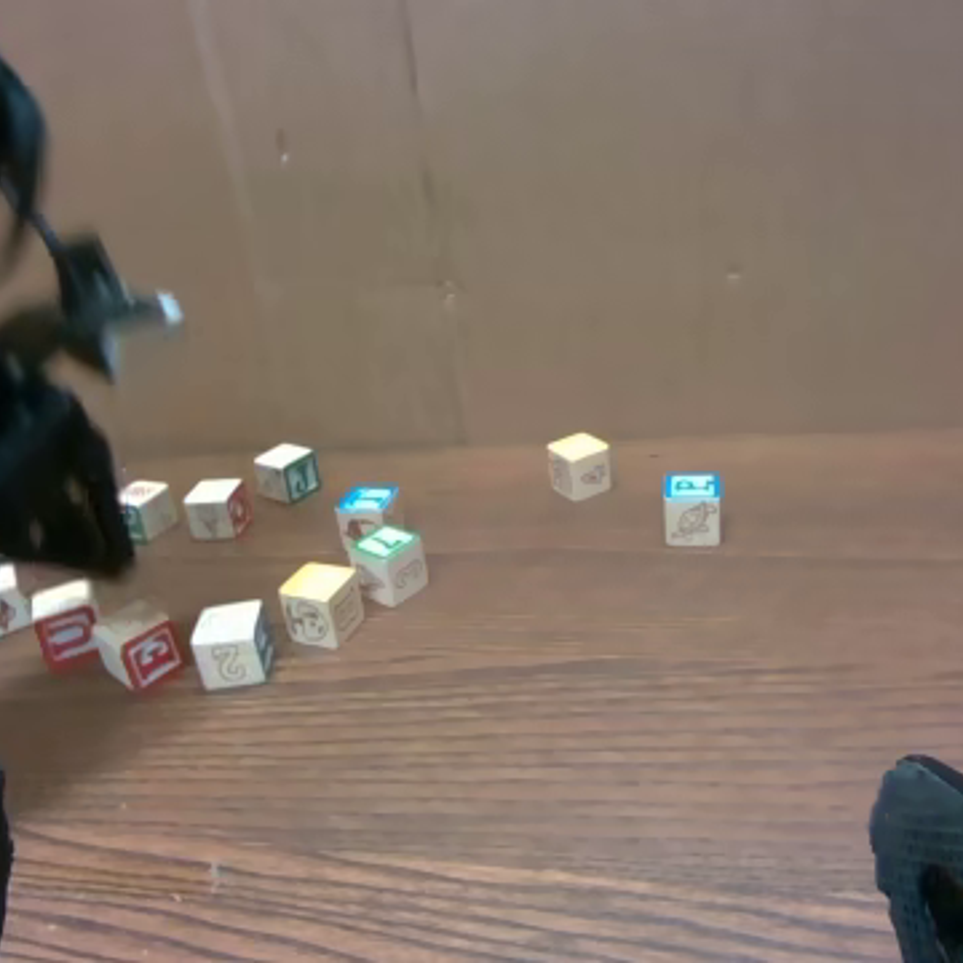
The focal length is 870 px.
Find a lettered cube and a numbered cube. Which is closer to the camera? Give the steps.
Lettered cube: pixel (691, 490), depth ≈ 47.5 cm
Numbered cube: pixel (234, 640), depth ≈ 40.9 cm
Comparison: 40.9 < 47.5
Closer: numbered cube
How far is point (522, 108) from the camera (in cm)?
55.0
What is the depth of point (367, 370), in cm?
65.4
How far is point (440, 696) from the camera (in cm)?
39.7
